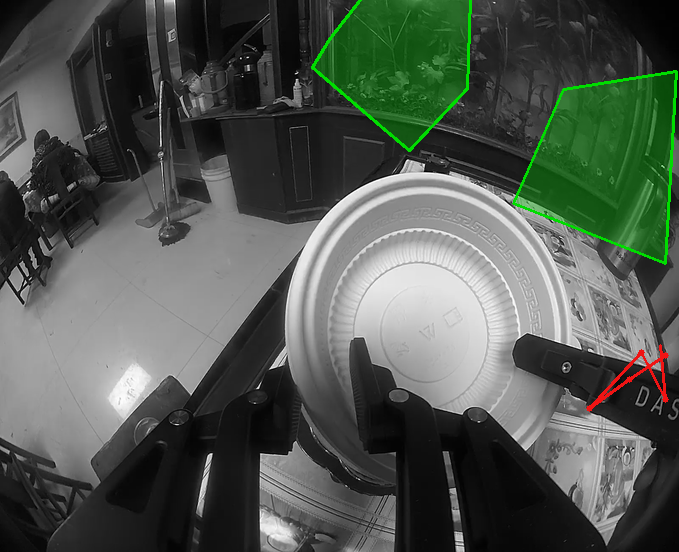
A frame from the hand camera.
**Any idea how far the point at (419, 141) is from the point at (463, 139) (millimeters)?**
218

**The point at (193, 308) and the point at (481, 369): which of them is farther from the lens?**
point at (193, 308)

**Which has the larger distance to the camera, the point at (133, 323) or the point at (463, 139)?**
point at (133, 323)

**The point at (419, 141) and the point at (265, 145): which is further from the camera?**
point at (265, 145)

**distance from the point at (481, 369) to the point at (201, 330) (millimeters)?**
1238

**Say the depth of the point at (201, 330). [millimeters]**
1137

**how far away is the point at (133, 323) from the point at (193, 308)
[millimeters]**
395

